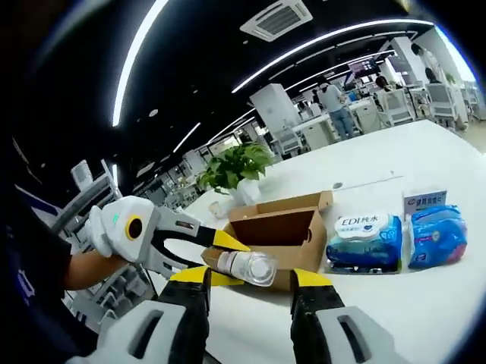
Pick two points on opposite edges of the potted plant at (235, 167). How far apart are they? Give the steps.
Real size ~ 24.0 cm
Edge pixels: (213, 157), (259, 178)
Size in pixels = sqrt((259 - 213)**2 + (178 - 157)**2) = 51 px
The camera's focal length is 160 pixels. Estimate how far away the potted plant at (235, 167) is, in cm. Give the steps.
Depth = focal length * real size / size in pixels = 160 * 24.0 / 51 = 75.3 cm
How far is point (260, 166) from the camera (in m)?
0.79
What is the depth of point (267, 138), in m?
5.37
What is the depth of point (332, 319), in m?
0.05
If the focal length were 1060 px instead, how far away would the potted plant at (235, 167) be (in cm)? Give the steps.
Depth = focal length * real size / size in pixels = 1060 * 24.0 / 51 = 498.8 cm
